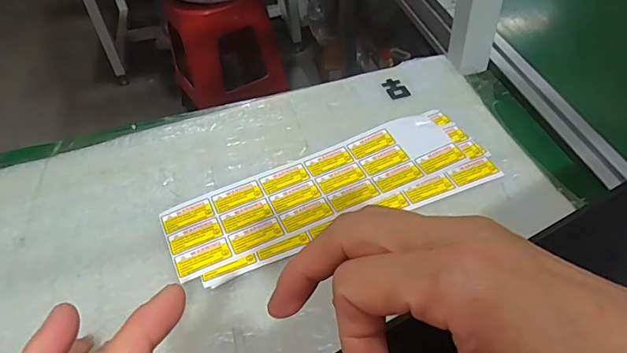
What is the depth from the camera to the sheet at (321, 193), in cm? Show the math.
Opposite edges: (170, 258), (473, 140)
Real size across the line of sight ≈ 33.5 cm
Size in the image = √((473 − 170)² + (258 − 140)²) = 325 px
Focal length ≈ 470 px
Depth = focal length × real size / size in the image = 470 × 33.5 / 325 = 48.4 cm
